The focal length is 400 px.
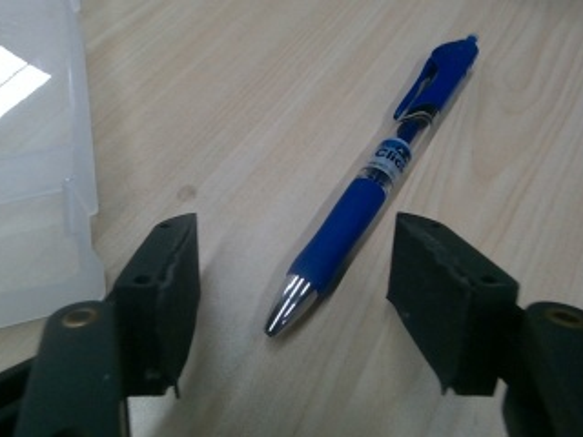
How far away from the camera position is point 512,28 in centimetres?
19.2

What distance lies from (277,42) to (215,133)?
0.189 ft

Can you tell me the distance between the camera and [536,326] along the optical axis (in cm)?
6.5

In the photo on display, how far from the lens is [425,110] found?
14.7 centimetres

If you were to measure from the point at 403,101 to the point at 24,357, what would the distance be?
150mm

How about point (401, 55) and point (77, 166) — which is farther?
point (401, 55)

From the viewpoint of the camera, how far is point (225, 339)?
105mm

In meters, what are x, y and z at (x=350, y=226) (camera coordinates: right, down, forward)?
(0.017, 0.002, 0.119)

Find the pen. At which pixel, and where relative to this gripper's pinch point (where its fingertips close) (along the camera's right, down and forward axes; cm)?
(379,195), offset (2.8, -1.5, 1.3)

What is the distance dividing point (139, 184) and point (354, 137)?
0.08 m

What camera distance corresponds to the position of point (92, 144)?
13.0 centimetres

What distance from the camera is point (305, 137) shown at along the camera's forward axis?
144 mm

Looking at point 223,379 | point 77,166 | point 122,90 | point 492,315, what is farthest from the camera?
point 122,90

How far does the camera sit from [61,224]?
0.379 ft

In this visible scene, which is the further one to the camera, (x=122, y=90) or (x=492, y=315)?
(x=122, y=90)

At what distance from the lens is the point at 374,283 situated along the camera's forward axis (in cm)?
11.9

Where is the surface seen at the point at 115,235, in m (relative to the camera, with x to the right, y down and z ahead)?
(-0.054, 0.005, 0.116)

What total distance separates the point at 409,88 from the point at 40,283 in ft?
0.49
